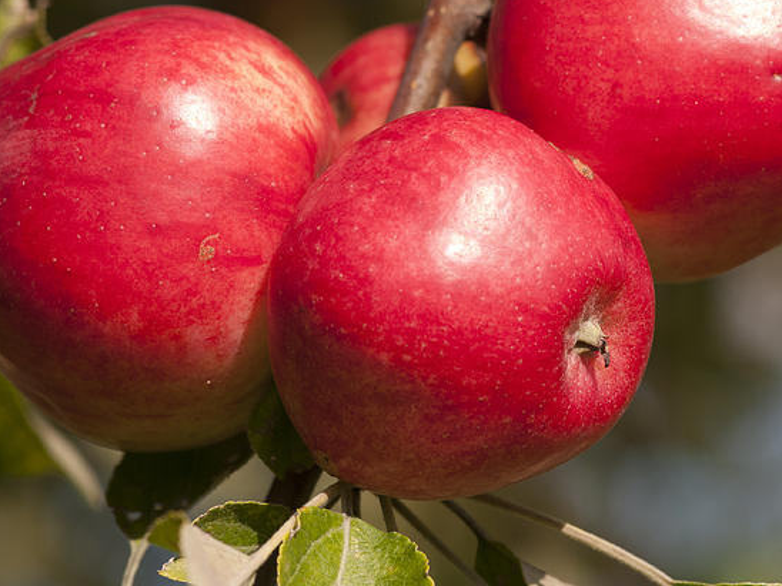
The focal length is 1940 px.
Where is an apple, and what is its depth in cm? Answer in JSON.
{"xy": [134, 221], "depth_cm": 31.1}
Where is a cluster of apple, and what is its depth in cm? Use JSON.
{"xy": [430, 213], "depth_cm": 29.8}
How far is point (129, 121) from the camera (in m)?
0.316
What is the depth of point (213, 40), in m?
0.333
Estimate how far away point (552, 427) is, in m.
0.303
